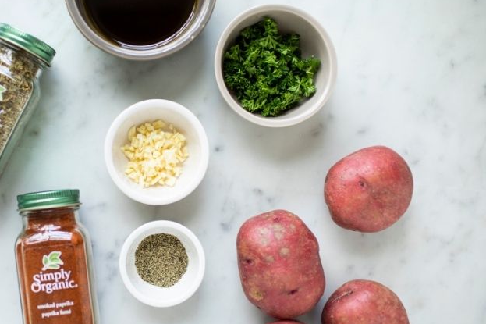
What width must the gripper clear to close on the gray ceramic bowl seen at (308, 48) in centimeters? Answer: 8 cm
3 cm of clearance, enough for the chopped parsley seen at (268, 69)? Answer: No
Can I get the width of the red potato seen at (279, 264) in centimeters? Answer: 5 cm
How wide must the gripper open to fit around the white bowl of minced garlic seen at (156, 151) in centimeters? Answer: 7 cm
